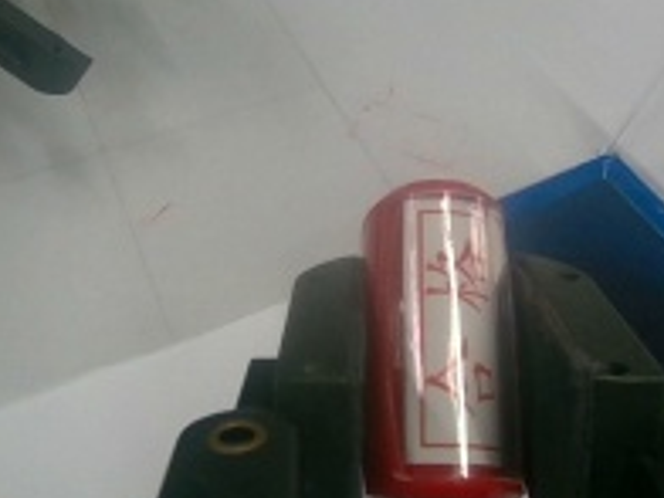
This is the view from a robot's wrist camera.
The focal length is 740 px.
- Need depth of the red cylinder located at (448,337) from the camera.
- 91 mm
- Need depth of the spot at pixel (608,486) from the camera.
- 72 mm
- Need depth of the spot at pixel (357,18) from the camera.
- 337 mm
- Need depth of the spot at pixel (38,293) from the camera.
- 249 mm
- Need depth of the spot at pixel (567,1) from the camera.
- 342 mm
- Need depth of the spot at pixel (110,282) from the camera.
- 251 mm
